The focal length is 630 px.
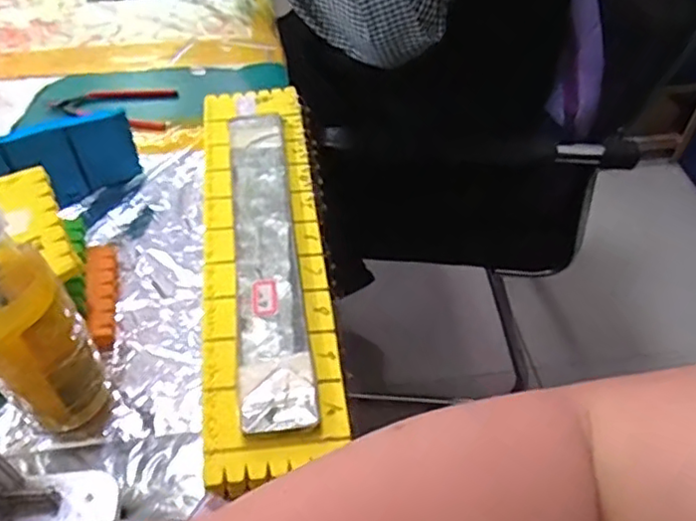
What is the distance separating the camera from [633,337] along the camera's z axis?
49.45 inches

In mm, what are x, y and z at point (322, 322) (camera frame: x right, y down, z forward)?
(-16, 39, 396)

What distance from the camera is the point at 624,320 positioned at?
1.247 m

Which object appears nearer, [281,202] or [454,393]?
[281,202]

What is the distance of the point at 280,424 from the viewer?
34.0 centimetres

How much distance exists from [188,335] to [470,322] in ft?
3.143

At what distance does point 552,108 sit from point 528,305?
0.610 meters

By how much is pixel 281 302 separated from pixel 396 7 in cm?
31.2

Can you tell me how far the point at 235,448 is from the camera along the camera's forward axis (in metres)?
0.336

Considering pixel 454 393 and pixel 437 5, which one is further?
pixel 454 393

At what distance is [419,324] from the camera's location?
132.7cm

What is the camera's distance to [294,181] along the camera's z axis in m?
0.483

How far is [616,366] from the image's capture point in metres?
1.266

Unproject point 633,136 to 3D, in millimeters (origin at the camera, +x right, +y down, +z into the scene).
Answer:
(680, -295, 1501)

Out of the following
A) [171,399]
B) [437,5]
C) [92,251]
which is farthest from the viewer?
[437,5]

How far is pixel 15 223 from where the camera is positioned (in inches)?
15.10

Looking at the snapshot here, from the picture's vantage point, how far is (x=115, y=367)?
40.1 centimetres

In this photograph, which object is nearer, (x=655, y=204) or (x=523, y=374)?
(x=523, y=374)

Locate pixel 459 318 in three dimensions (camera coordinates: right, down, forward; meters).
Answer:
(0.231, 0.120, 1.302)

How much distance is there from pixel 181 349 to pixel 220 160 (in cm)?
16.0

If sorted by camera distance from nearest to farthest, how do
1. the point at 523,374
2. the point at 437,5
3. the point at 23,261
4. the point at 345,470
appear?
the point at 345,470 → the point at 23,261 → the point at 437,5 → the point at 523,374

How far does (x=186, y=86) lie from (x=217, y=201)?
0.211 meters

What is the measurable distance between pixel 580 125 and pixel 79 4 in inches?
22.92
